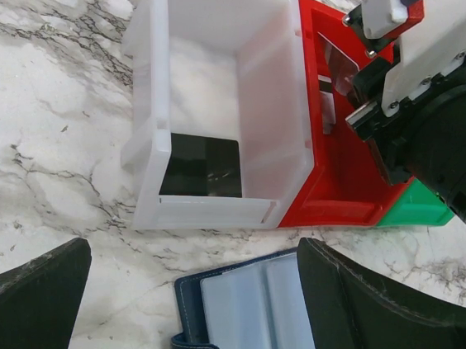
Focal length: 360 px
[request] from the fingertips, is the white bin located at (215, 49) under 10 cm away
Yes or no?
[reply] no
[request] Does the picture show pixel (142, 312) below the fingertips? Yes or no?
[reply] yes
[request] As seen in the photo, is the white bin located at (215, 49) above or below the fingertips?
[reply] above
